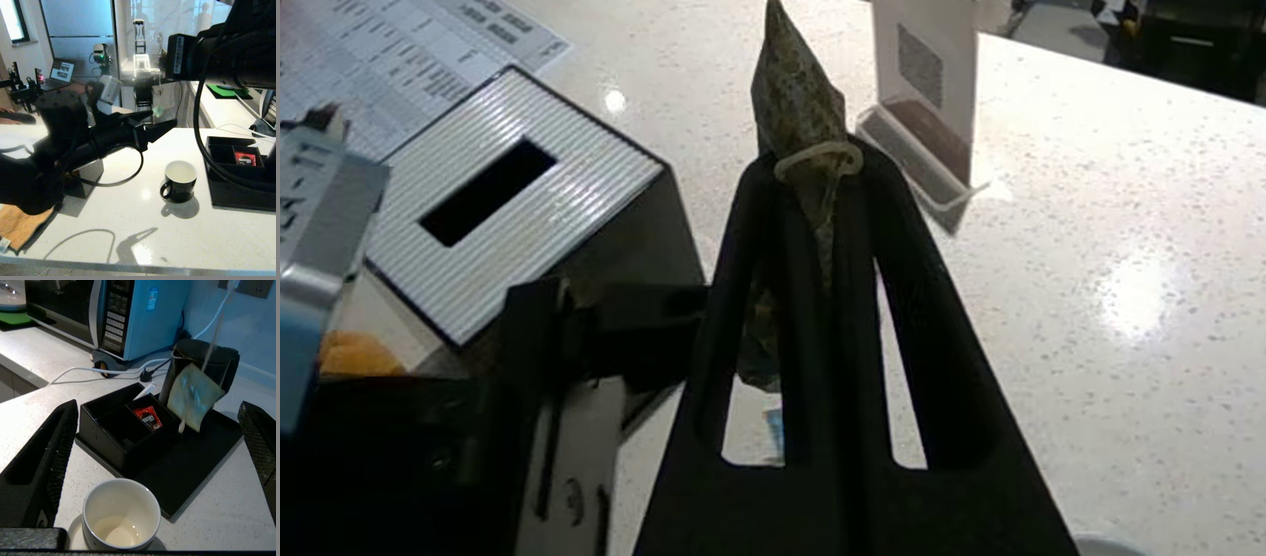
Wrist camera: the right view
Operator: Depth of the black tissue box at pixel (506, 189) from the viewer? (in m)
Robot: Somewhere near 0.468 m.
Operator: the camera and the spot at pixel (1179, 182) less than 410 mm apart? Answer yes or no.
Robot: no
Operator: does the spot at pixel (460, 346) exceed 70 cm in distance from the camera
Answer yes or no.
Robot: no
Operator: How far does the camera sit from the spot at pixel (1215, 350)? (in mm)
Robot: Maybe 525 mm.
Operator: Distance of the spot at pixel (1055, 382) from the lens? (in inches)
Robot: I'd say 20.7 in.
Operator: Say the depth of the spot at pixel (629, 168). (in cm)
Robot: That's 45.7 cm.
